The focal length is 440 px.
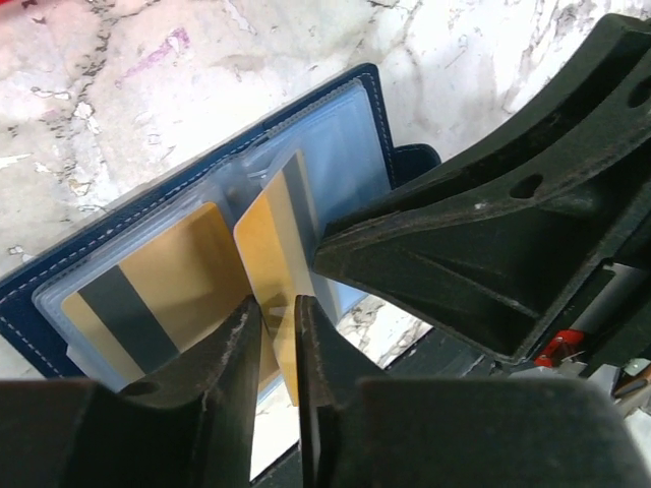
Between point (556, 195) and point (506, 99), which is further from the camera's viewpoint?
point (506, 99)

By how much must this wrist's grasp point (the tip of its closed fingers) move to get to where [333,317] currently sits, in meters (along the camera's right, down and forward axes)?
(0.018, 0.012, 0.049)

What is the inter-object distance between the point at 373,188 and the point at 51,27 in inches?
5.11

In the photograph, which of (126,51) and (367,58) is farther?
(367,58)

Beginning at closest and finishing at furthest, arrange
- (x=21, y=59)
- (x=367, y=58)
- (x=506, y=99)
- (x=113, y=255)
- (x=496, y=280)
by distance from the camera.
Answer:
(x=21, y=59)
(x=113, y=255)
(x=496, y=280)
(x=367, y=58)
(x=506, y=99)

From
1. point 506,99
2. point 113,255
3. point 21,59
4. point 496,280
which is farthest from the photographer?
point 506,99

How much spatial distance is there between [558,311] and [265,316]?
9.2cm

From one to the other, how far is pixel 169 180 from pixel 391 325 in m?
0.160

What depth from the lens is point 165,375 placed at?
78 millimetres

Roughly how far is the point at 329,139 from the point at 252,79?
0.036 meters

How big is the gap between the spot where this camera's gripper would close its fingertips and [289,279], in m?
0.010

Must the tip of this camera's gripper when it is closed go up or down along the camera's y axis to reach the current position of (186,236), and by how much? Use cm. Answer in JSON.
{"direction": "up", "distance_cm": 2.3}

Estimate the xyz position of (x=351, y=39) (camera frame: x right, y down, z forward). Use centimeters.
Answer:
(1.0, -7.9, 17.2)

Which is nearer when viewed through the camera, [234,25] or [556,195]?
[556,195]

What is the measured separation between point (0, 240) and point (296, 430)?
164 mm

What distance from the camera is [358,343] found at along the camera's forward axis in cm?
23.7

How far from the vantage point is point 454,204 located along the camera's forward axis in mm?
139

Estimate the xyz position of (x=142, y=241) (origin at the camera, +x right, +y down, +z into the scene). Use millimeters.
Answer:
(-55, -1, 129)

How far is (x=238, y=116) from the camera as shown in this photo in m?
0.148

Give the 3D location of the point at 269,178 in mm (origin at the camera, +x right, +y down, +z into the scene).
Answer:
(-19, -22, 149)

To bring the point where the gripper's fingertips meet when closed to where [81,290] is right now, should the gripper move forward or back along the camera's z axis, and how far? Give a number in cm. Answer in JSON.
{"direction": "back", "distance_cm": 2.9}

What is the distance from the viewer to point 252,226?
135 mm

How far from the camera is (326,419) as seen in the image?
0.145ft

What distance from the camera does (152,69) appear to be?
12.5cm

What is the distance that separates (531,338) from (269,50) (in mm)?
130

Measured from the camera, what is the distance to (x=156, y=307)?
0.136m

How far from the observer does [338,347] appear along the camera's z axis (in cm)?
9.6
